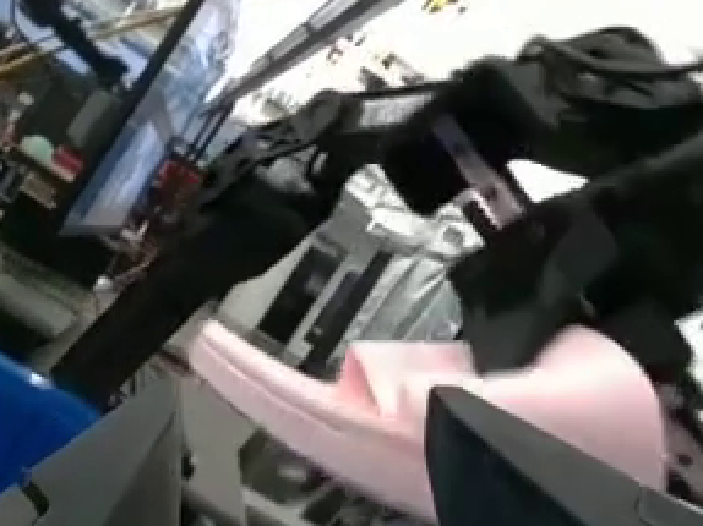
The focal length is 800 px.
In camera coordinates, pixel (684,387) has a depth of 0.311 meters.
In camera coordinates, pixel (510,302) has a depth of 0.290 meters.
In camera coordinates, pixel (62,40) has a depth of 1.103 meters.
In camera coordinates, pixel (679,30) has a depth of 3.200 meters.
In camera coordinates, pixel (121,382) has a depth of 0.600 meters.
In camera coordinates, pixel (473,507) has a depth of 0.090 meters.
